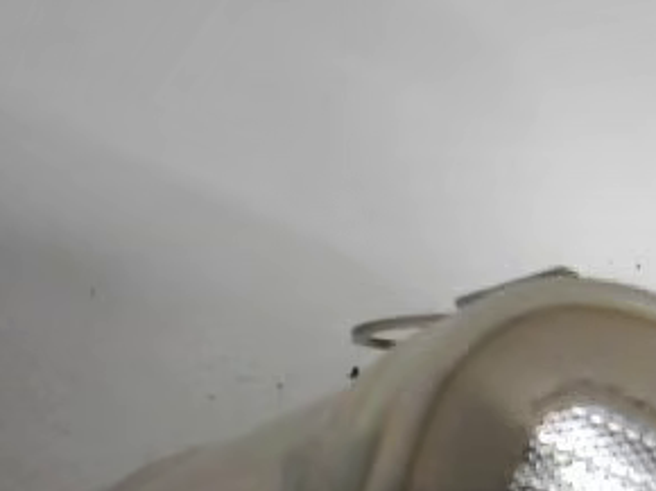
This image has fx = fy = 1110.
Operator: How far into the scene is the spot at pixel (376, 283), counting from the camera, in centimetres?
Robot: ~27.2 cm
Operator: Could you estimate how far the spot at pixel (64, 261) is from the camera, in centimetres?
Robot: ~24.7 cm
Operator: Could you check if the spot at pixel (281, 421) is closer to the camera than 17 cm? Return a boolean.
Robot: false
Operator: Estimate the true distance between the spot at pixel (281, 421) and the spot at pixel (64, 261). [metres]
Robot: ~0.059 m
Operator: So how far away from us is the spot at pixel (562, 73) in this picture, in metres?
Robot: ~0.307 m
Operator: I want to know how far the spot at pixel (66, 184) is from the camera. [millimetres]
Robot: ~252 mm
